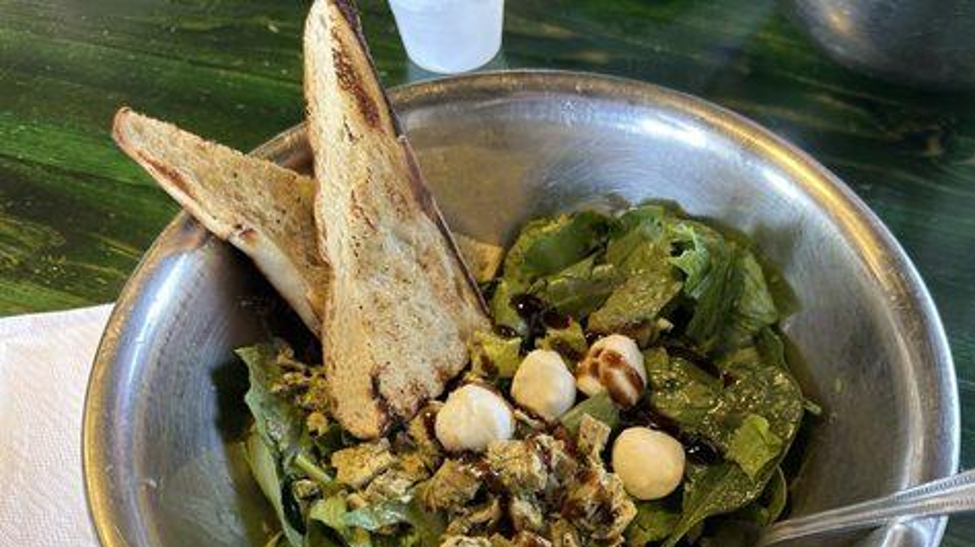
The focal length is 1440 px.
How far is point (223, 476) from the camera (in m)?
0.466
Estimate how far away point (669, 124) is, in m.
0.498
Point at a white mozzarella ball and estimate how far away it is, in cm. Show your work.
Pixel: (474, 420)
Edges: (435, 428), (511, 412)
Size in the image = sqrt((511 - 435)^2 + (428 - 412)^2) = 78 px
Real size ≈ 2.5 cm
Depth = focal length * real size / size in the image = 1440 * 2.5 / 78 = 46.2 cm
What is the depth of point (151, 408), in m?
0.444
